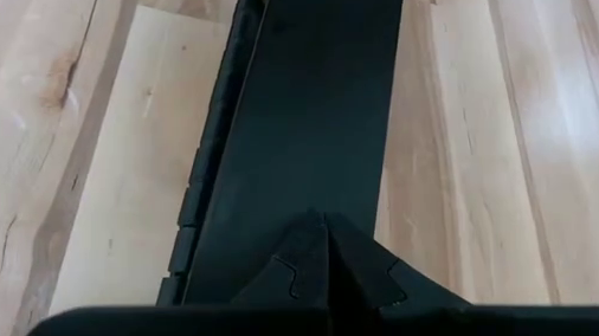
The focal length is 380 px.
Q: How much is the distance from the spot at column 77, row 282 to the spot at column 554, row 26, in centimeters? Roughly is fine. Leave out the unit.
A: 34
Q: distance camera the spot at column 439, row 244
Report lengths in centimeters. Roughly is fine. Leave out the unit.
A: 19
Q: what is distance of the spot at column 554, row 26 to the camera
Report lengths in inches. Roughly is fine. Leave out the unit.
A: 11
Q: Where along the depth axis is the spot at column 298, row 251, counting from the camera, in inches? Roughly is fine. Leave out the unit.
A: 3
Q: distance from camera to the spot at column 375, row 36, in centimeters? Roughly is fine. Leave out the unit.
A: 14
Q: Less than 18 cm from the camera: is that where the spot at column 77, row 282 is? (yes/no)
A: Yes
